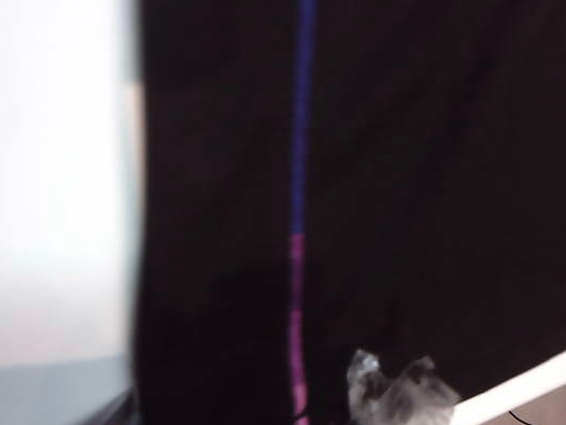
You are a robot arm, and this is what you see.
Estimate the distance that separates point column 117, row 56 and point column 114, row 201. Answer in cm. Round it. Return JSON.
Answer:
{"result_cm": 3}
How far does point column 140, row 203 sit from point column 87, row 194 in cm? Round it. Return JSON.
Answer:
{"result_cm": 1}
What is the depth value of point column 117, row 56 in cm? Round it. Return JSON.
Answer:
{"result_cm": 9}
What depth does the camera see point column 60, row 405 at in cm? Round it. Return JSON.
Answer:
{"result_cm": 10}
